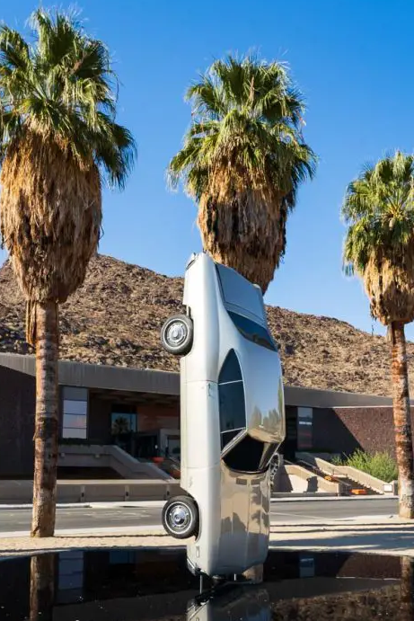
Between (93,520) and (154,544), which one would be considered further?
(93,520)

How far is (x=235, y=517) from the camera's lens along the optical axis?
10116 millimetres

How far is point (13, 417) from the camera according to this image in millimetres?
40874

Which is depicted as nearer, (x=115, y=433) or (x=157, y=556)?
(x=157, y=556)

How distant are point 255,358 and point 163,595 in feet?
10.6

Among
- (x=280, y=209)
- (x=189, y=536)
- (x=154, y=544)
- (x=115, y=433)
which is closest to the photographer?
(x=189, y=536)

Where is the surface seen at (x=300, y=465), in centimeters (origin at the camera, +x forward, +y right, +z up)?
(5481, 657, -1087)

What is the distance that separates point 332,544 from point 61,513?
1198 cm

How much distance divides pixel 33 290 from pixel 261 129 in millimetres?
6736

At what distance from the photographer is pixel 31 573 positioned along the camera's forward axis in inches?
436

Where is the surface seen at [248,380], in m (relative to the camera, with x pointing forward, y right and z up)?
(10.10, 0.54, -0.91)

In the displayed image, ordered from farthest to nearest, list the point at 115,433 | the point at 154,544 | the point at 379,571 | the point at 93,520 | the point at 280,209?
the point at 115,433
the point at 93,520
the point at 280,209
the point at 154,544
the point at 379,571

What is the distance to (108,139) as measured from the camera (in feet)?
56.4

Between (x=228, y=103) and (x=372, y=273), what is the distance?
6947 mm

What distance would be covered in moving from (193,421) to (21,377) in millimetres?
33793

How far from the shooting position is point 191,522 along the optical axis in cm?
984

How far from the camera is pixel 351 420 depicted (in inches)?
2345

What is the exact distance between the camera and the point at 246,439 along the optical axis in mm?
10026

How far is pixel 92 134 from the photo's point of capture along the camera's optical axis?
16.8m

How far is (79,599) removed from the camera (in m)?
9.22

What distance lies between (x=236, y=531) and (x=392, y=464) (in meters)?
43.1

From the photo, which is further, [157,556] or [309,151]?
[309,151]

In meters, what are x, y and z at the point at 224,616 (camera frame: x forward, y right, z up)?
(8.40, 0.18, -3.32)
